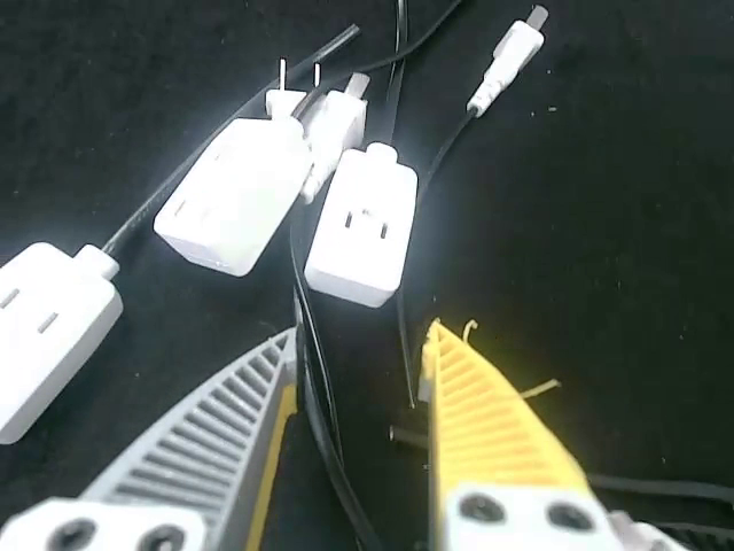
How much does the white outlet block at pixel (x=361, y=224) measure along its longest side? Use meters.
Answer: 0.058 meters.
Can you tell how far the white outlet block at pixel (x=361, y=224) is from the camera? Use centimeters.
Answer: 17.1 centimeters.
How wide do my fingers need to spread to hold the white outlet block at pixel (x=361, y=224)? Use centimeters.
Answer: 3.0 centimeters.
